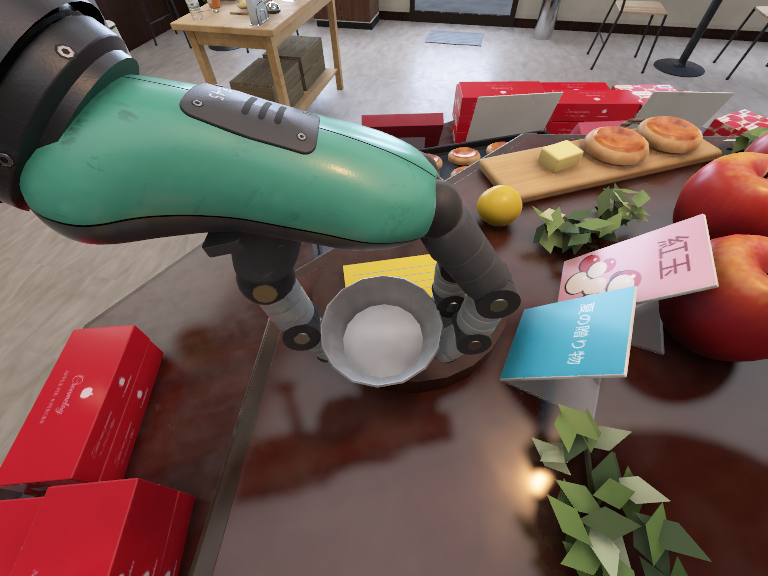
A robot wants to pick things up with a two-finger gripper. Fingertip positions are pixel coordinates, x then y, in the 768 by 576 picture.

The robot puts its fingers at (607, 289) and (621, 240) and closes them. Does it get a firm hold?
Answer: No

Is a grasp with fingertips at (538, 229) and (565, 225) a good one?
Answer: No

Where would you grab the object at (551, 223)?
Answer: [[526, 242], [604, 236]]

